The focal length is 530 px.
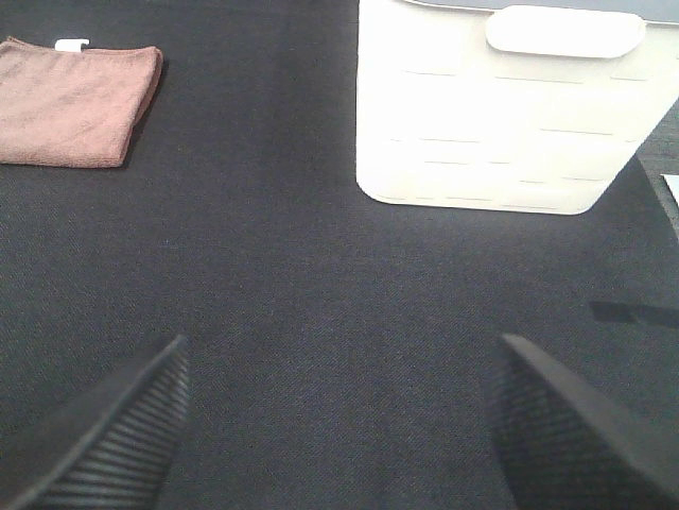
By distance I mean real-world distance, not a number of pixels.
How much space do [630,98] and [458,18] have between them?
13.8 centimetres

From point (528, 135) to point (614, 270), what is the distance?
14.3 cm

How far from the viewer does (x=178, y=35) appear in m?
0.616

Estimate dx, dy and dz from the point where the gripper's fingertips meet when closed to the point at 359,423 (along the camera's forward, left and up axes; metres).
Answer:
(0.229, -0.013, -0.091)

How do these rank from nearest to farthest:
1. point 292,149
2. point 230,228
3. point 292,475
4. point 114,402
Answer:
point 114,402, point 292,475, point 230,228, point 292,149

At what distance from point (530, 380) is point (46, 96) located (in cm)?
55.2

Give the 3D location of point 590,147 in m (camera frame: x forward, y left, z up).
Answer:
(0.400, -0.187, 0.067)

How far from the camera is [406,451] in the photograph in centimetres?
34.0

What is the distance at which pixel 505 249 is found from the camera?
448 millimetres

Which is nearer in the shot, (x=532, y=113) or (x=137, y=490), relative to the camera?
(x=137, y=490)

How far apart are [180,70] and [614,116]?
0.426 metres

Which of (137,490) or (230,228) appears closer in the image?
(137,490)

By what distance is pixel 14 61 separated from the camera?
1.798 feet

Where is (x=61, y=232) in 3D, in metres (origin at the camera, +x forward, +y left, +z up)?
(0.432, 0.225, 0.004)

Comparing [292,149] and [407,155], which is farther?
[292,149]

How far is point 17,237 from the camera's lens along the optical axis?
1.400ft

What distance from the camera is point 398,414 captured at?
1.163 feet

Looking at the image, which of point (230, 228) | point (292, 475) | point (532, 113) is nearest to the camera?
point (292, 475)

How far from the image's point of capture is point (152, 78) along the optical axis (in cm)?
54.6

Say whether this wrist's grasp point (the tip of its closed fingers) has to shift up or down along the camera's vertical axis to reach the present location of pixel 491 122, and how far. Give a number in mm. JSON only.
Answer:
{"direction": "up", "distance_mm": 113}

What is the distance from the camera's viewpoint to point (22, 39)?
1.937ft

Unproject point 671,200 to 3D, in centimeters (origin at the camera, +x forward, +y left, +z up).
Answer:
(49.7, -30.7, 3.4)

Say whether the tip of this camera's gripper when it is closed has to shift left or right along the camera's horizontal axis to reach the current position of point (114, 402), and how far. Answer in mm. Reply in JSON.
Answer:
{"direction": "left", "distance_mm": 37}

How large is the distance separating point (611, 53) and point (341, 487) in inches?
12.17

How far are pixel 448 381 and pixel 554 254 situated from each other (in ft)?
0.510

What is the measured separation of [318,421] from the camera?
34.9 centimetres

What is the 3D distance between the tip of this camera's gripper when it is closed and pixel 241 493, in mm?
240
